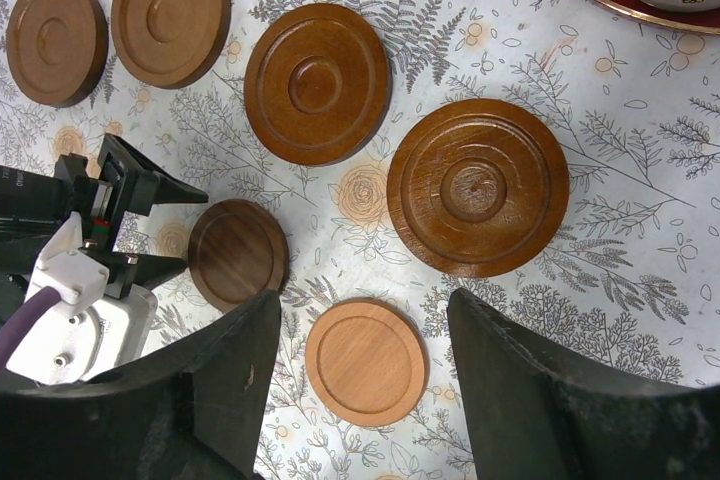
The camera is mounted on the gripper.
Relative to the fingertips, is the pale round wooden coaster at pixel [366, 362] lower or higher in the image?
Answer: lower
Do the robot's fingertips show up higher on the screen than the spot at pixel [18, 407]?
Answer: yes
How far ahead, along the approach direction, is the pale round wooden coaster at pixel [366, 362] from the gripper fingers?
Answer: about 1.9 in
